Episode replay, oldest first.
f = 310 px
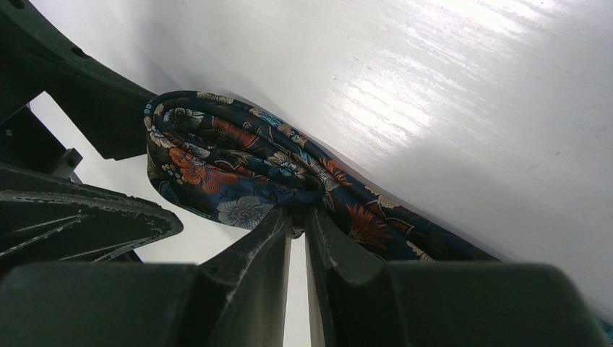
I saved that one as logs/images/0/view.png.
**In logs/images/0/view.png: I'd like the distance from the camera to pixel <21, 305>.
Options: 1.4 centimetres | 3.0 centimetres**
3.0 centimetres

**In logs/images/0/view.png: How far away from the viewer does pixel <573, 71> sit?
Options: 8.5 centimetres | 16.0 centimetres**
8.5 centimetres

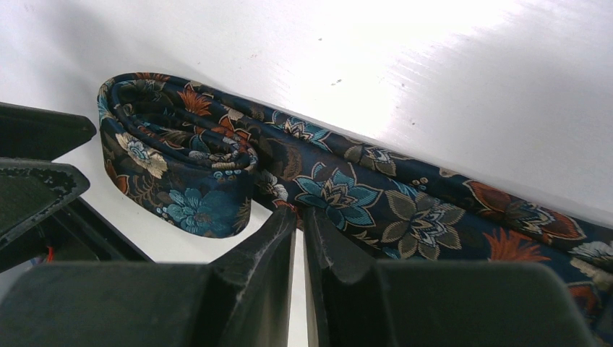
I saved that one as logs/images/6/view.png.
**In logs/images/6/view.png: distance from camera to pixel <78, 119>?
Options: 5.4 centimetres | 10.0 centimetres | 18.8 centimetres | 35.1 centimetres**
18.8 centimetres

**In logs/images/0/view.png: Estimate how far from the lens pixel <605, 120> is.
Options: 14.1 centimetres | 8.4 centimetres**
8.4 centimetres

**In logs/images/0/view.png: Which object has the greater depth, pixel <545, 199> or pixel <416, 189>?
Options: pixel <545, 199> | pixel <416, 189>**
pixel <416, 189>

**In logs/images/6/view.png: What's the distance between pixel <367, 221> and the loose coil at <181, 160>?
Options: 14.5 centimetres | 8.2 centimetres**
8.2 centimetres

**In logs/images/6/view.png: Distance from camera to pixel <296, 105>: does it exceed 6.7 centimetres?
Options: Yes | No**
Yes

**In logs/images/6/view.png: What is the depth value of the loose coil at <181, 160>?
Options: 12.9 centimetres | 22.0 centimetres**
12.9 centimetres

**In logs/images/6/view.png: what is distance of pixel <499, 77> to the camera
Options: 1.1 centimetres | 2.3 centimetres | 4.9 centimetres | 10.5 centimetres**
10.5 centimetres

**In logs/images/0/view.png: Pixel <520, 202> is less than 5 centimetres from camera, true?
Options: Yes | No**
No

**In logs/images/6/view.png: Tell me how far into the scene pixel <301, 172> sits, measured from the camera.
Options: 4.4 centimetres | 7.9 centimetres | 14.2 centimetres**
14.2 centimetres

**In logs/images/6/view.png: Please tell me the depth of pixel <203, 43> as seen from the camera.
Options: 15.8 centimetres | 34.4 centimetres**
15.8 centimetres

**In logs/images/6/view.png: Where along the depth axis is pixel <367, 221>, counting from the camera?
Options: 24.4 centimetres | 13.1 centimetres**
13.1 centimetres

